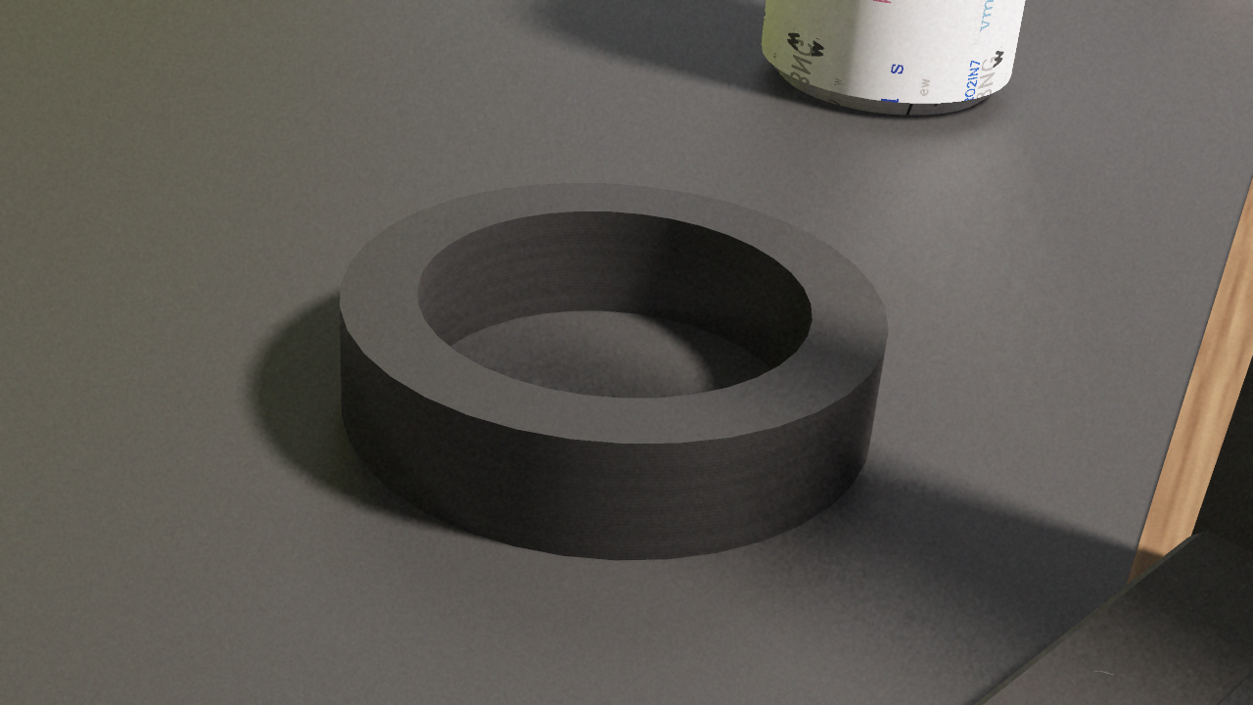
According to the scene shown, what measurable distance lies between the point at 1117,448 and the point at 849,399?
68 mm

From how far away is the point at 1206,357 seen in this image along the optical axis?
0.372 metres

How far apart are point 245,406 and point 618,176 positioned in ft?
0.460

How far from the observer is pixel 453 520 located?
299mm

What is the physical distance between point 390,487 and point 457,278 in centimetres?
5.8

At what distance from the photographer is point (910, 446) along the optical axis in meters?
0.333

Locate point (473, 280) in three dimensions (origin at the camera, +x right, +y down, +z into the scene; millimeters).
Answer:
(-32, -15, 354)

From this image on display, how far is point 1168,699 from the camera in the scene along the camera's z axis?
9.95 inches

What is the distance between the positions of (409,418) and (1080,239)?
0.200 m

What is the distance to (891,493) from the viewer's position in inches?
12.53

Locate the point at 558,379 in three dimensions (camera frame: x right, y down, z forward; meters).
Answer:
(-0.014, 0.005, 0.346)

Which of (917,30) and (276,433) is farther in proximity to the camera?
(917,30)

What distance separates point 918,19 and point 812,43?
0.102ft

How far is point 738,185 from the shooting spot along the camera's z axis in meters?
0.437

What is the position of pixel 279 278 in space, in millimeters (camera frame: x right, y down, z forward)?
(-77, -16, 376)

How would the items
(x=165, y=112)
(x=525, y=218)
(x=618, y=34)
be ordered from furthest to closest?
(x=618, y=34) > (x=165, y=112) > (x=525, y=218)

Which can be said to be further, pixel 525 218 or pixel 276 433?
pixel 525 218

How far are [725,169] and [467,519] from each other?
17.5cm

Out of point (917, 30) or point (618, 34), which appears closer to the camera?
point (917, 30)

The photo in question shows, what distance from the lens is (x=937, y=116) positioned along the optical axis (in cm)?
48.9

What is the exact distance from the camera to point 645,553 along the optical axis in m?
0.294

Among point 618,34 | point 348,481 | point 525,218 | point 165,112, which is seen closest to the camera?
point 348,481

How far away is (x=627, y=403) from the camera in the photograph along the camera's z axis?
294mm
